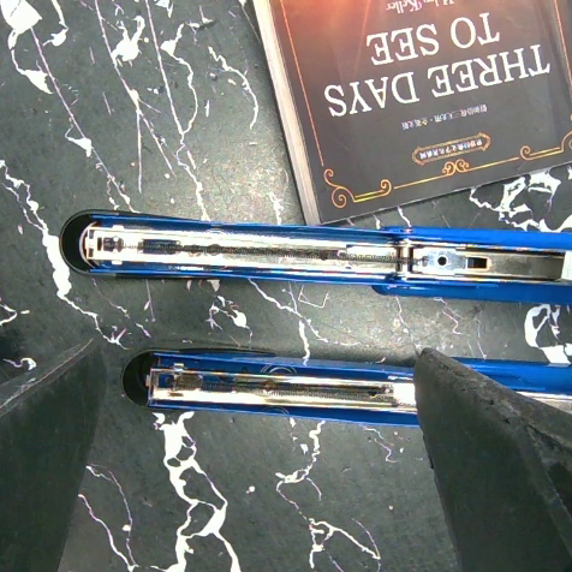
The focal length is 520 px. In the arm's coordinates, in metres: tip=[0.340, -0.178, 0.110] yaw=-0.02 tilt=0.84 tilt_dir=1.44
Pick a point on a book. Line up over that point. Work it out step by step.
Book: pixel (428, 87)
Going straight down, the gripper lands at: (234, 323)
Error right in the image ≈ 0.086 m
Error up in the image ≈ 0.108 m
Image right, in the arm's axes = (cos(yaw), sin(yaw)) = (cos(-0.02), sin(-0.02)) = (1.000, -0.020)
Image up, in the arm's axes = (-sin(yaw), cos(yaw)) = (0.020, 1.000)
Move = error right × image right + error up × image up = 0.086 × (1.000, -0.020) + 0.108 × (0.020, 1.000) = (0.088, 0.106) m
Goal = tip + move = (0.340, -0.178) + (0.088, 0.106) = (0.428, -0.072) m
Distance to move = √(0.088² + 0.106²) = 0.138 m
Lined up to begin with (within 0.02 m)? 0.138 ≥ 0.02, so no
